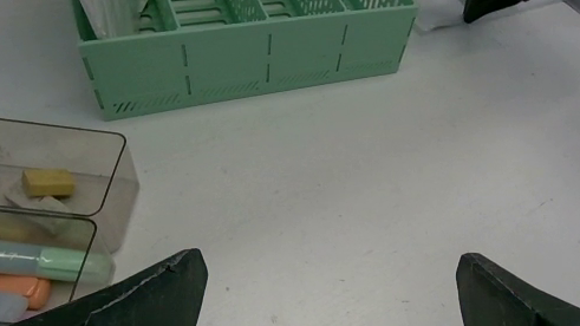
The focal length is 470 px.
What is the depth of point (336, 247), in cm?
41.1
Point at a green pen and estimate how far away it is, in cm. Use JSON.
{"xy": [47, 262], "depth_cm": 33.1}
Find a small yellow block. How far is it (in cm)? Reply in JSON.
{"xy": [47, 182], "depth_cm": 37.4}
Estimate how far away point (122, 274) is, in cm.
36.4
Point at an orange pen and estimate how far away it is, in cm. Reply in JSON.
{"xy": [12, 291], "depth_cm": 32.2}
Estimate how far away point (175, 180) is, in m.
0.42
